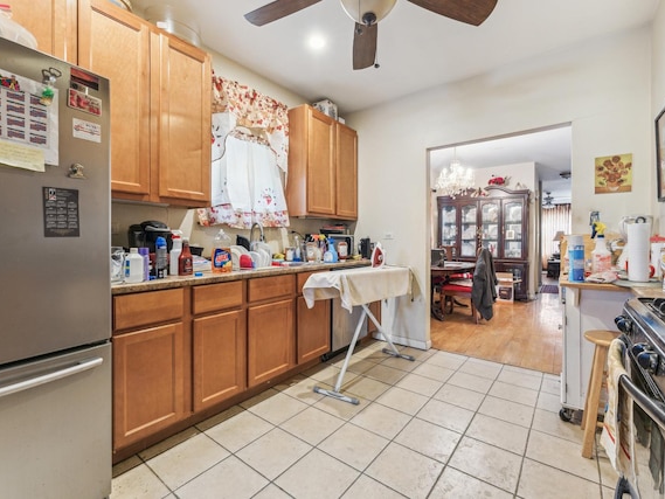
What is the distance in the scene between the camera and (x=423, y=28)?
7.29 ft

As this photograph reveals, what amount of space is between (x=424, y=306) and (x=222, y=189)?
2254mm

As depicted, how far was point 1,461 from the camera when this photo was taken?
1065 mm

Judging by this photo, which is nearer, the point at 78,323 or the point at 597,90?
the point at 78,323

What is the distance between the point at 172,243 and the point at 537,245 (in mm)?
7085

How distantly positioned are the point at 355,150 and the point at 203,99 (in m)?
1.88

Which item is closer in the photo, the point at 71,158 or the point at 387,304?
the point at 71,158

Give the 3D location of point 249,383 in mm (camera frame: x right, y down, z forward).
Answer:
(-574, 934, 2177)

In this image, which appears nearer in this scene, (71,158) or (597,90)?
(71,158)

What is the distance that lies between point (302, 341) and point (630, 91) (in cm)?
306

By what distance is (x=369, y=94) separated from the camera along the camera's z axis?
326 cm

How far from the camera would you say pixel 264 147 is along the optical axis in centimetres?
286

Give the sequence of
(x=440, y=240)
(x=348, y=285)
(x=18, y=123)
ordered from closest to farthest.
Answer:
(x=18, y=123)
(x=348, y=285)
(x=440, y=240)

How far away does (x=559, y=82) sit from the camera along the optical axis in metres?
2.48

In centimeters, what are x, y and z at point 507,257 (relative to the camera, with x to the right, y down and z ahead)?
(334, 16, 593)

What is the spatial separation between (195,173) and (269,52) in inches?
49.2

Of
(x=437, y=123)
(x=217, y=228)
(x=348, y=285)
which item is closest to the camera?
(x=348, y=285)

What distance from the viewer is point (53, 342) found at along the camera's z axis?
119 cm

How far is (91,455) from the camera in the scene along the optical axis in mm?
1289

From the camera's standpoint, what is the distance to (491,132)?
9.20ft

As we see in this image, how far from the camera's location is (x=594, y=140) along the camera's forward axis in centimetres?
233

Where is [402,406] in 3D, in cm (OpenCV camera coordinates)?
(49, 109, 217)

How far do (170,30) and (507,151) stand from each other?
508cm
